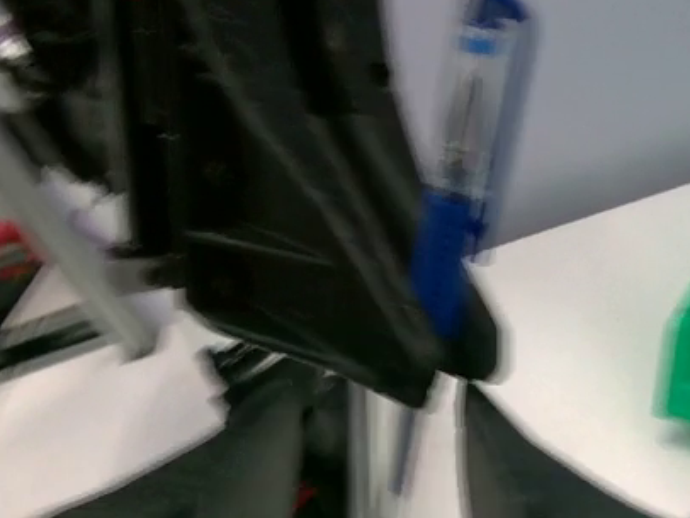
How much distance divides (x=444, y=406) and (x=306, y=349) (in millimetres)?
444

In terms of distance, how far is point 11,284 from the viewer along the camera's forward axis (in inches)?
60.97

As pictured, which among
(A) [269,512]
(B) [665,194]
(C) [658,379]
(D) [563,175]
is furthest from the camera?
(D) [563,175]

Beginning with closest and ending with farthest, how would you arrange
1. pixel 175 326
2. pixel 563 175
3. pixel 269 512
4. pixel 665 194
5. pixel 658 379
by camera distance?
pixel 269 512 < pixel 658 379 < pixel 665 194 < pixel 563 175 < pixel 175 326

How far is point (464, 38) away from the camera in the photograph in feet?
0.365

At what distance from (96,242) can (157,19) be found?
66.4cm

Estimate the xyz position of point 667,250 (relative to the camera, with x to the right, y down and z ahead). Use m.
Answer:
(0.313, -0.009, 0.626)

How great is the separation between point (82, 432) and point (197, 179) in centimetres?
68.9

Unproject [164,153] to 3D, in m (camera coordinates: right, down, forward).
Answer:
(-0.048, -0.028, 0.185)

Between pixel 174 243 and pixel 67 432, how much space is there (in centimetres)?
68.9

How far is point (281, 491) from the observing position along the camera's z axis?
4.78 inches

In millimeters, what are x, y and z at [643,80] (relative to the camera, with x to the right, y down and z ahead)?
(312, -187, 687)

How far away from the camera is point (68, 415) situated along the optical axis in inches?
31.92

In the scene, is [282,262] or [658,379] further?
[658,379]

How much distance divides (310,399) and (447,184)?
16.36 inches

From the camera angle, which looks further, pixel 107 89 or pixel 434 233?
pixel 107 89

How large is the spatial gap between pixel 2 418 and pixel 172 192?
82.6 cm

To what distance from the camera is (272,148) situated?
0.149 meters

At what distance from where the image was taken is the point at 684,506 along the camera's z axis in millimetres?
411

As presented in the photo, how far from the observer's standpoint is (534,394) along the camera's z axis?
54.5 cm

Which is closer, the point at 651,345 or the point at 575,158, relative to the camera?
the point at 651,345

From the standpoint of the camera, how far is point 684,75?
68.2 centimetres

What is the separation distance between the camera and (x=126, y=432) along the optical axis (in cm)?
73.6
